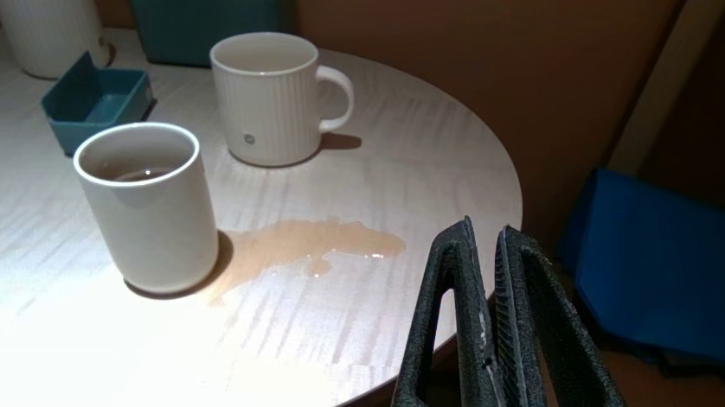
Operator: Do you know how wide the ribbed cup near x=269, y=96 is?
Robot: 123 millimeters
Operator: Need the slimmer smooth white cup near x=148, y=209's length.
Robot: 119 millimeters
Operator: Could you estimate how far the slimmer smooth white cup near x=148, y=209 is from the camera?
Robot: 338 millimeters
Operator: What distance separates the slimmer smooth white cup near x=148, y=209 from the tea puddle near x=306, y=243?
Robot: 135 millimeters
